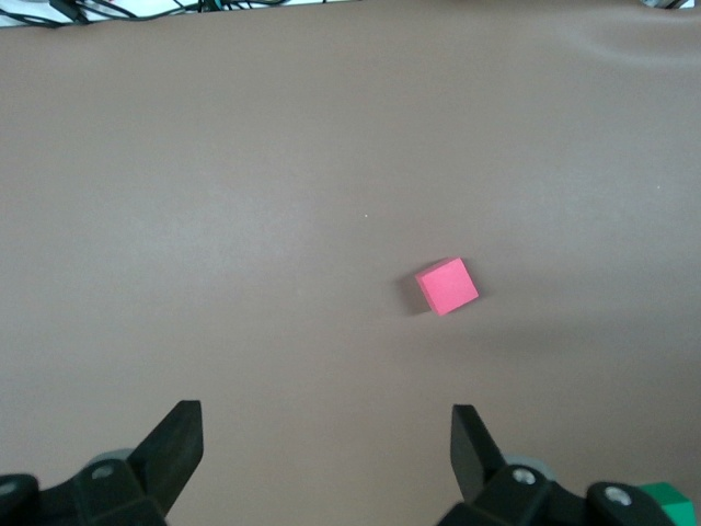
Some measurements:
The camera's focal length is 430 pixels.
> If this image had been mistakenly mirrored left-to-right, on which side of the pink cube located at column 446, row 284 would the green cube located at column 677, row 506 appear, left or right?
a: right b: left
b
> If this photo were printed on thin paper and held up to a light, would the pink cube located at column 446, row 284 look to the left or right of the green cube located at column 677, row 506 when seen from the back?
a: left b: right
b
